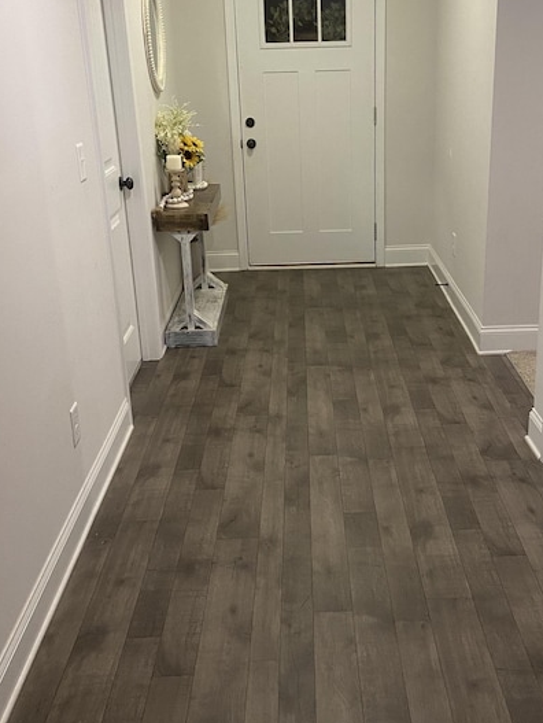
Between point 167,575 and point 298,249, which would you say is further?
point 298,249

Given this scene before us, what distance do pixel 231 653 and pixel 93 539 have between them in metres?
0.80

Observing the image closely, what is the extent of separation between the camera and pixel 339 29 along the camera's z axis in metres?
5.72

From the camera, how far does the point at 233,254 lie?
6248 mm

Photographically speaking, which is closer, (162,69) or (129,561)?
(129,561)

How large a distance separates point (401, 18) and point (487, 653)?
4.52m

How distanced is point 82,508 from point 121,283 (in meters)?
1.51

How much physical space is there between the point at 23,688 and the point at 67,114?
72.5 inches

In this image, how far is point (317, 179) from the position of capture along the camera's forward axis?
6038 mm

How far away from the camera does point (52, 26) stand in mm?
2884

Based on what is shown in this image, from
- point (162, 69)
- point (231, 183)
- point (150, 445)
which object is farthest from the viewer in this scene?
point (231, 183)

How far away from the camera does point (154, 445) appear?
145 inches

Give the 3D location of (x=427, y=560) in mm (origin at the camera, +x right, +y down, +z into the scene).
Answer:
(496, 633, 2764)

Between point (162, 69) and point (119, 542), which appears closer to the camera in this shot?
point (119, 542)

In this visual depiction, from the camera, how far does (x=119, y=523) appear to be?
10.1 ft

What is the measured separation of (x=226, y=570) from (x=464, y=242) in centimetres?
290

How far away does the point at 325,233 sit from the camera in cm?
619

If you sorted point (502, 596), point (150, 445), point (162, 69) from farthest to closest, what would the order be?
1. point (162, 69)
2. point (150, 445)
3. point (502, 596)

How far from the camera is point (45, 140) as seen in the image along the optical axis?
275 centimetres

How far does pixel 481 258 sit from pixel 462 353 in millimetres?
503

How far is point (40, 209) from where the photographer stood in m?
2.65

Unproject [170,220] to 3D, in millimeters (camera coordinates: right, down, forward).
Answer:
(-521, -734, 4543)

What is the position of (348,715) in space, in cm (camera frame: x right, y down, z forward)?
(19, 87, 215)
